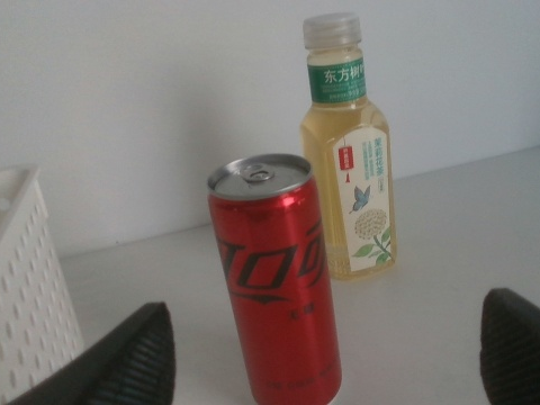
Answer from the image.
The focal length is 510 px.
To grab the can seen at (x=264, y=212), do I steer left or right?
left
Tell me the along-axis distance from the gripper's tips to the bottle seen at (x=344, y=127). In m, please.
0.253 m
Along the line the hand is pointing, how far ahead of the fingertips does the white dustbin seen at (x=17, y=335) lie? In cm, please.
9.6 cm
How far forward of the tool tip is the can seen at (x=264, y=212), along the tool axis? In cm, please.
11.6 cm
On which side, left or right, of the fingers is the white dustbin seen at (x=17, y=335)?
left
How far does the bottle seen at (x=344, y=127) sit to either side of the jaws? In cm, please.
right by 1.9 cm
